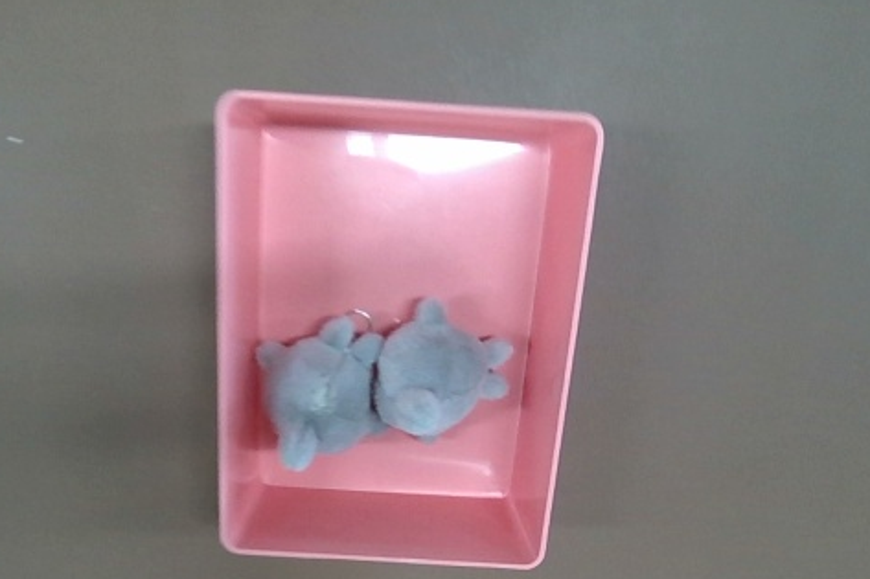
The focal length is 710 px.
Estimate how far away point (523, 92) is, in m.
0.52
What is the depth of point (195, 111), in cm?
52.7
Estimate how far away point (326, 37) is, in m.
0.51
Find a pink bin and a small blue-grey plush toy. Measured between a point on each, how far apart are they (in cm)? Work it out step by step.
Pink bin: pixel (361, 204), depth ≈ 54.9 cm
Small blue-grey plush toy: pixel (435, 372), depth ≈ 52.3 cm
Offset in the image plane ≈ 14.1 cm
Depth offset = 54.9 − 52.3 = 2.6 cm
Straight-line distance = √(offset in the image plane² + depth offset²) = √(14.1² + 2.6²) = 14.3 cm
